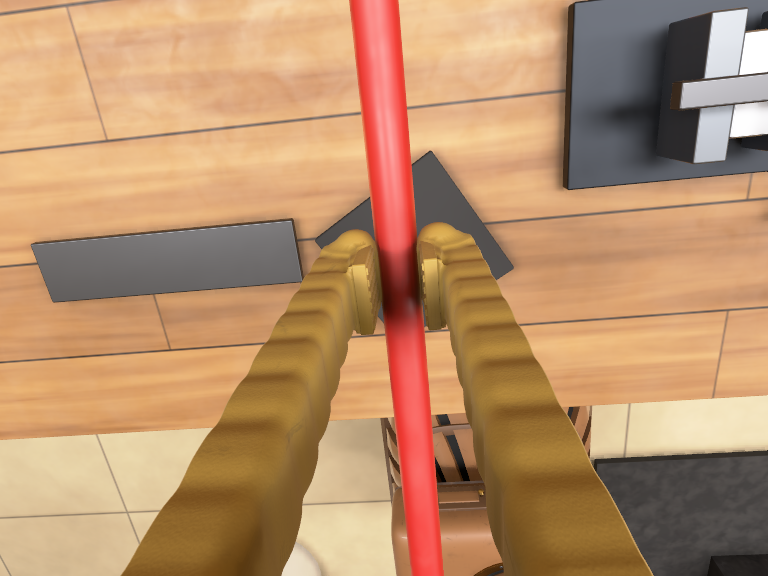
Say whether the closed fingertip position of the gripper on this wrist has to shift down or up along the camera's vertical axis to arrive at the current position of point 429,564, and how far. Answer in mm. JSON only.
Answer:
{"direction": "down", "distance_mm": 170}

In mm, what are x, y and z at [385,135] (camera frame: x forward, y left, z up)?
(202, -1, 64)

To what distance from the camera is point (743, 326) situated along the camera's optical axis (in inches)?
20.75

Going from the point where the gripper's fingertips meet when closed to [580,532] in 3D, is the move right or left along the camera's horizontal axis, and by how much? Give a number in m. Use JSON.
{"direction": "right", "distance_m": 0.022}

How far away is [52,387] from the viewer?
599 mm

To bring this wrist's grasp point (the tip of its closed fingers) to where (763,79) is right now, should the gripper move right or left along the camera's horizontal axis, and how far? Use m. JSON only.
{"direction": "right", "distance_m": 0.262}

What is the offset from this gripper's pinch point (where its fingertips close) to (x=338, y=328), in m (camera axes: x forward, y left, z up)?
(-0.062, 0.024, -0.023)

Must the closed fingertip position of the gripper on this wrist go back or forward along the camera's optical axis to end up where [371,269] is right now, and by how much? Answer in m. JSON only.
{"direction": "back", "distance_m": 0.022}

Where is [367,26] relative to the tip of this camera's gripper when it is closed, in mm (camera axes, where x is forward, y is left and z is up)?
(-44, 14, 95)

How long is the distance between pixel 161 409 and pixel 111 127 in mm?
337

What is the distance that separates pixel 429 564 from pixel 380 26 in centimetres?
28.2

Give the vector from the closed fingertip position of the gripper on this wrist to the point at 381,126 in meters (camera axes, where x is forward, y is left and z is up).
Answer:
(-0.032, 0.008, 0.059)

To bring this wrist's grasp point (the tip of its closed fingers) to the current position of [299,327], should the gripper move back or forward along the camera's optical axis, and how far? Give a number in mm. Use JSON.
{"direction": "back", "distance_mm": 82}

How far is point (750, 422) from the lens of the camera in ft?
5.047

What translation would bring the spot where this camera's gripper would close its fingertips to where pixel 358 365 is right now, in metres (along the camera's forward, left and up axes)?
(0.334, 0.037, -0.100)

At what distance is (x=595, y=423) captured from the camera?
1566mm

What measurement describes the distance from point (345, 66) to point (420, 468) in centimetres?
36.3

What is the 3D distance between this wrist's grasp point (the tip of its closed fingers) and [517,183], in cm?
29.4

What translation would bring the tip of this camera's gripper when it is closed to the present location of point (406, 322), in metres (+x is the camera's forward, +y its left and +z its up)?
(-0.003, -0.003, -0.025)

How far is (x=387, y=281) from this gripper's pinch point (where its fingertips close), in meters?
0.011
